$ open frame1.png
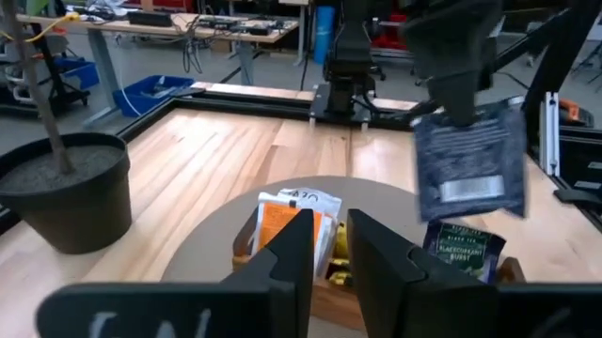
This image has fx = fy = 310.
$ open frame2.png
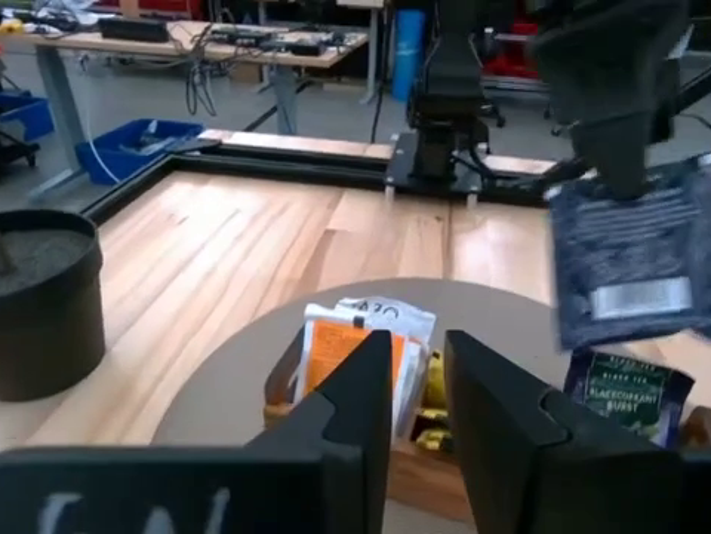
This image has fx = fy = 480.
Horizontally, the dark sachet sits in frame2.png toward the right.
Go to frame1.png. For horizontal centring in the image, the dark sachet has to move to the left.
